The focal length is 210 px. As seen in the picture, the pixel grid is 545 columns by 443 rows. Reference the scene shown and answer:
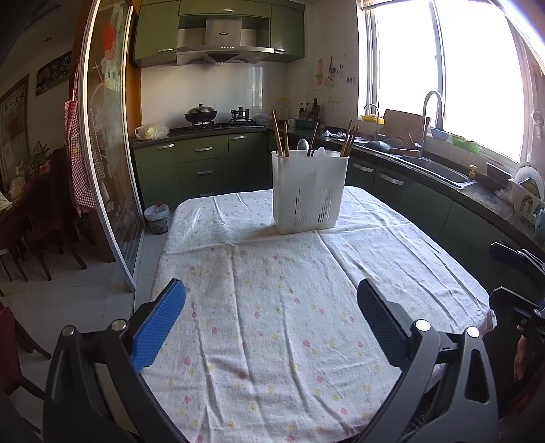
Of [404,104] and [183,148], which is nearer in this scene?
[404,104]

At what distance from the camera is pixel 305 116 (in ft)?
6.285

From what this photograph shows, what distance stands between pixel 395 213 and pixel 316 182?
0.973 ft

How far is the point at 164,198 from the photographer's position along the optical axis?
1.809 meters

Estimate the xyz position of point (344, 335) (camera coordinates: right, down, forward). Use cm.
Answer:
(9.4, 14.2, 22.6)

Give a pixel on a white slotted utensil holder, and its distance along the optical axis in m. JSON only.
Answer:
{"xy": [309, 194], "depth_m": 0.393}

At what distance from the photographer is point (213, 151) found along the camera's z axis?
178.6 cm

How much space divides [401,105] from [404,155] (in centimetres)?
64.0

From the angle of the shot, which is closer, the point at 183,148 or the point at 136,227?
the point at 136,227

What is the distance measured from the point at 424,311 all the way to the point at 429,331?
0.866 feet

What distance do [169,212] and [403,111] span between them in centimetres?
211.4

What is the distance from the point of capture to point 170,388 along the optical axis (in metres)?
0.156

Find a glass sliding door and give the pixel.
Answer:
[106,153]

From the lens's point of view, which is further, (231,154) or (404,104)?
(231,154)

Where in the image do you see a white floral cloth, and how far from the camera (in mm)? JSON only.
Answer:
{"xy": [279, 307], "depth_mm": 271}

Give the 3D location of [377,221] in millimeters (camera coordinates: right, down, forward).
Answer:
(266, -4, 476)

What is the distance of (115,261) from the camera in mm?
1325

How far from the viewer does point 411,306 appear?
0.253 meters

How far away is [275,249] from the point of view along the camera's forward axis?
384 millimetres

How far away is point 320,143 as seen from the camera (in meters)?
1.212
